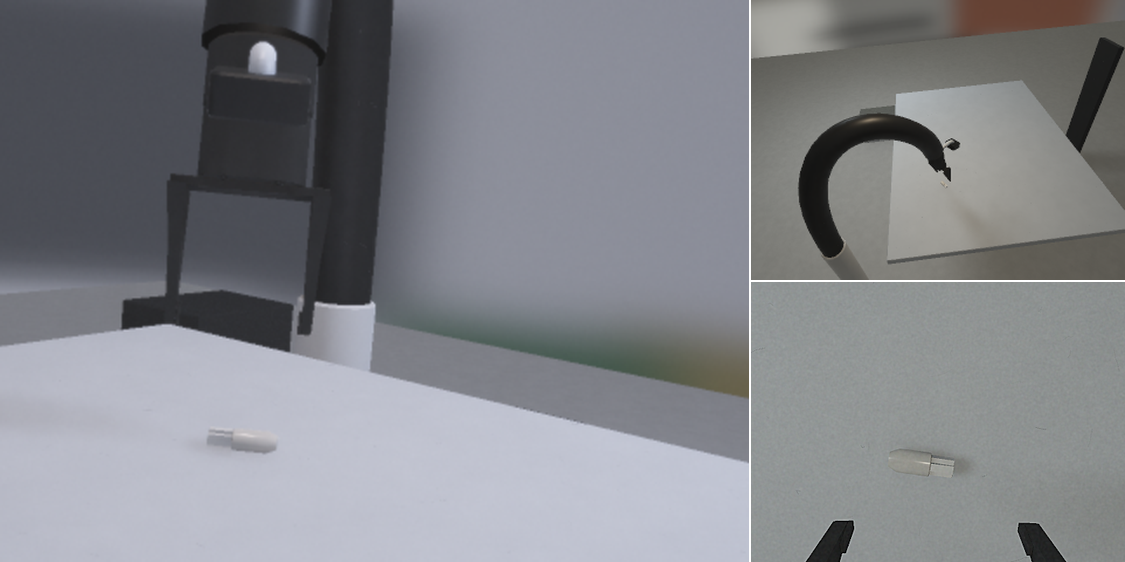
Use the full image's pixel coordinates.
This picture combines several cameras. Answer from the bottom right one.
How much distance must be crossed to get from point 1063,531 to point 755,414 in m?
0.223

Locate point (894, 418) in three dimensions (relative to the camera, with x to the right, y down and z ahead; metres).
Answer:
(-0.029, -0.002, 0.197)

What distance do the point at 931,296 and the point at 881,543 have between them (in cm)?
16.9

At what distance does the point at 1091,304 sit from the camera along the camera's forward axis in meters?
0.189

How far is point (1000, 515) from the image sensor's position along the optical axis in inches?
8.27

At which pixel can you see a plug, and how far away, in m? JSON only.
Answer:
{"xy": [920, 463], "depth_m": 0.190}

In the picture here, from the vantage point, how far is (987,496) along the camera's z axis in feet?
0.681

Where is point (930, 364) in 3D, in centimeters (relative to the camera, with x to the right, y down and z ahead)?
(-0.5, -3.7, 19.2)

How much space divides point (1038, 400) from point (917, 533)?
0.122m

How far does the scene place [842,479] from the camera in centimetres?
20.3

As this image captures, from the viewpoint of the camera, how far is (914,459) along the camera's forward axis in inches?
7.46

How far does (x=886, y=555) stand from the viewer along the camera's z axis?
0.212m

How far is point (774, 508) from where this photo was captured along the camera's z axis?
0.205 meters

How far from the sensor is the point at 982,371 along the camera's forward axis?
0.636 feet

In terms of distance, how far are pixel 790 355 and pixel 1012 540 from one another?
0.194 m
